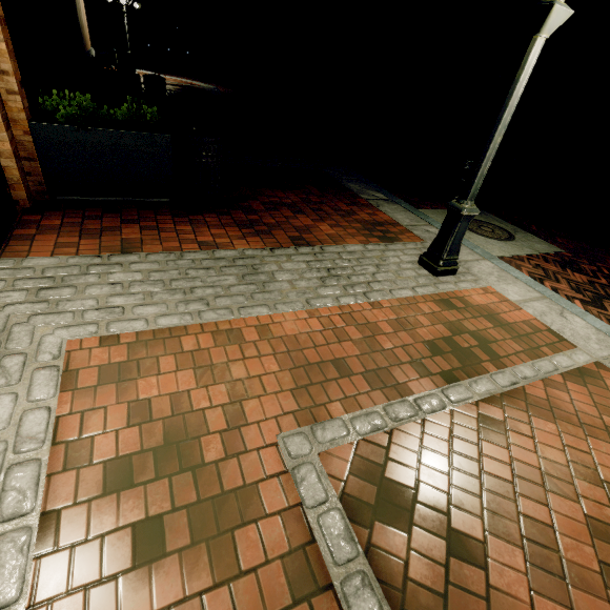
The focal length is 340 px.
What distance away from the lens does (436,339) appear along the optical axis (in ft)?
10.4

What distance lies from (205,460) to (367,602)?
1.03m

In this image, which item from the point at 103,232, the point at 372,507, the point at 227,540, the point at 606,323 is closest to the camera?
the point at 227,540

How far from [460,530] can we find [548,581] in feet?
1.45

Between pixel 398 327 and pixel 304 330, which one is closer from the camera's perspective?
pixel 304 330

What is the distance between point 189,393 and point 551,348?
136 inches

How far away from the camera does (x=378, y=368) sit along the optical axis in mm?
2725

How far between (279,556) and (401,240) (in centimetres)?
443

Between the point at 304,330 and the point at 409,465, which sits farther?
the point at 304,330

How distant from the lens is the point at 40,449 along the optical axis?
178 cm

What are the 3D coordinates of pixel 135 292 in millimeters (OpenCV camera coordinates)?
(-1492, -107, 2985)

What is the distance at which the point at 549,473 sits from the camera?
7.09 ft

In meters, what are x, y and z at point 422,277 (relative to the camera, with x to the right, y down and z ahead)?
(1.45, -0.35, 4.14)

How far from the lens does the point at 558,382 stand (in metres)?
2.95

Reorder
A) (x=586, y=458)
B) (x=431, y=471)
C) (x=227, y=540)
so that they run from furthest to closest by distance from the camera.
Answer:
(x=586, y=458), (x=431, y=471), (x=227, y=540)

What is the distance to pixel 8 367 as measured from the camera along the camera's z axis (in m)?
2.16

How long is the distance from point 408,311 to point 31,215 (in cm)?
435

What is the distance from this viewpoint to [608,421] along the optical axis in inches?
104

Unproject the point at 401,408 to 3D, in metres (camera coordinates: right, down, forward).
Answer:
(0.69, 0.74, 2.38)

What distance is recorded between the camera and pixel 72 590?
1.38m

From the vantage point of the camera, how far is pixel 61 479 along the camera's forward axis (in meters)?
1.70

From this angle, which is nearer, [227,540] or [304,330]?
[227,540]

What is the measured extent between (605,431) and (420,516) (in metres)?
1.84
